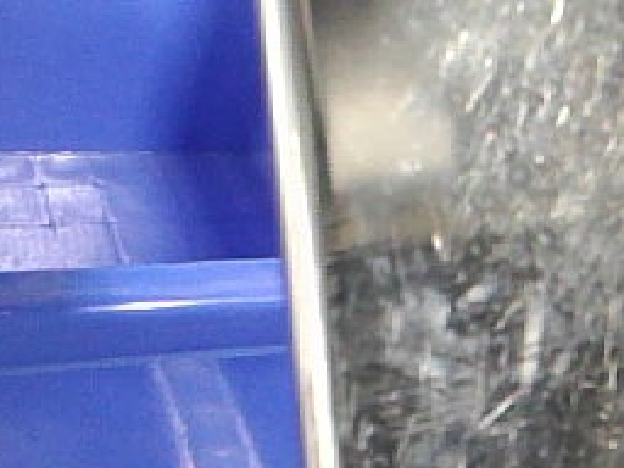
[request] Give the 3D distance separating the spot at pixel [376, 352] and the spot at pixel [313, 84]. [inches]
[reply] 1.4in.
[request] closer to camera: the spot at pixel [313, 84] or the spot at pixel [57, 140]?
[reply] The spot at pixel [313, 84].
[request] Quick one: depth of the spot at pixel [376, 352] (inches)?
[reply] 6.3in.
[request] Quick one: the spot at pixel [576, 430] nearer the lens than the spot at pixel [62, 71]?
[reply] Yes.
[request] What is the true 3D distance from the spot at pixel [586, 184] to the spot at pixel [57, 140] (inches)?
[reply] 17.6in.
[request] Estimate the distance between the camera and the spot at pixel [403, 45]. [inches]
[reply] 6.0in.
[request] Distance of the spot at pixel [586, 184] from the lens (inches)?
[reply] 6.5in.
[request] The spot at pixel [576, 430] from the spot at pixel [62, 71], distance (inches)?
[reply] 16.9in.
